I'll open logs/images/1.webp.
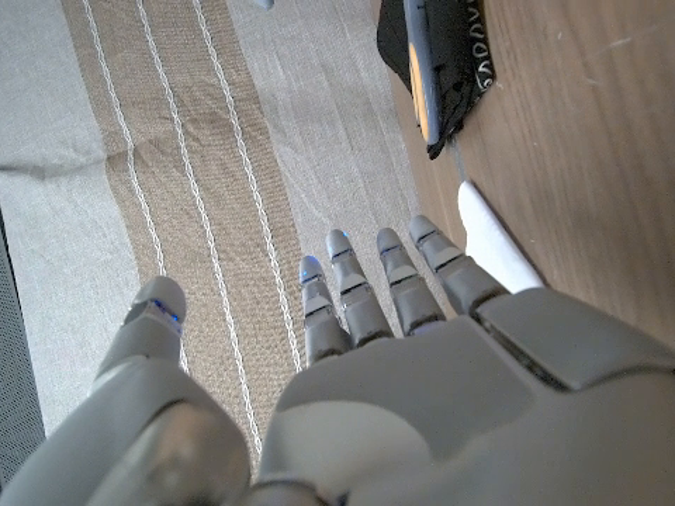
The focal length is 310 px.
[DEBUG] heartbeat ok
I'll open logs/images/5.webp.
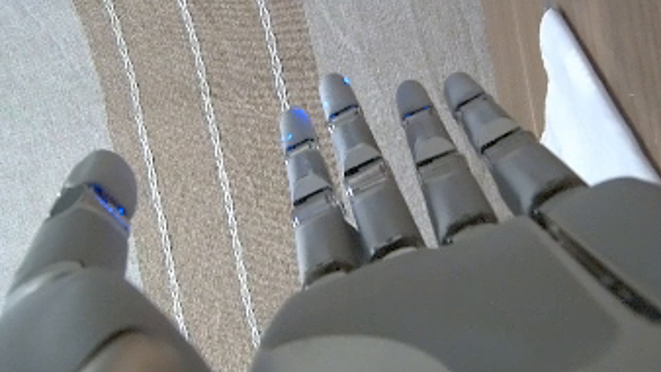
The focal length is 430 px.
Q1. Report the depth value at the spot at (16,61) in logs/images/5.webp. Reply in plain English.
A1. Along the camera's viewing axis, the spot at (16,61) in logs/images/5.webp is 625 mm out.

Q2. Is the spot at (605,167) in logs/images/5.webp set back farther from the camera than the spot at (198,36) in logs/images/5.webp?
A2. No

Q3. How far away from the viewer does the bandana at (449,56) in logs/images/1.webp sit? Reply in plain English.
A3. The distance from the camera to the bandana at (449,56) in logs/images/1.webp is 183 mm.

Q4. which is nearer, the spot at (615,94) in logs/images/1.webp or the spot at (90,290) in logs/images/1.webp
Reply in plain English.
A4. Looking at the spot at (615,94) in logs/images/1.webp and the spot at (90,290) in logs/images/1.webp, the camera sits closer to the spot at (615,94) in logs/images/1.webp.

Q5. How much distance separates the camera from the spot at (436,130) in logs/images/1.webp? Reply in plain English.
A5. The picture puts the spot at (436,130) in logs/images/1.webp at a depth of 247 mm.

